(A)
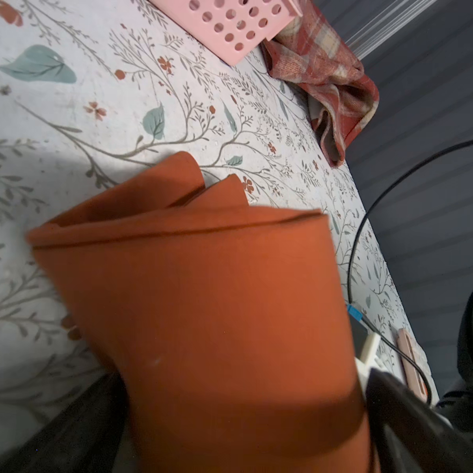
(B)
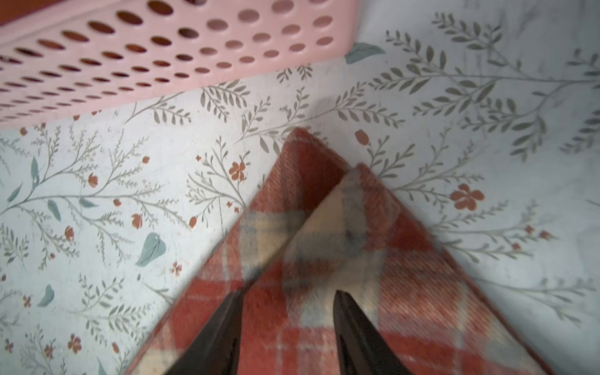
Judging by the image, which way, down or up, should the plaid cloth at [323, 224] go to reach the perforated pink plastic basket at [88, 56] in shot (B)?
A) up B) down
A
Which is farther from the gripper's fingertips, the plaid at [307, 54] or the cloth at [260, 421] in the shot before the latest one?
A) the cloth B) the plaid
B
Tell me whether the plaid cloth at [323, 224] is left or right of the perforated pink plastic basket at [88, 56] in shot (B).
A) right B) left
A
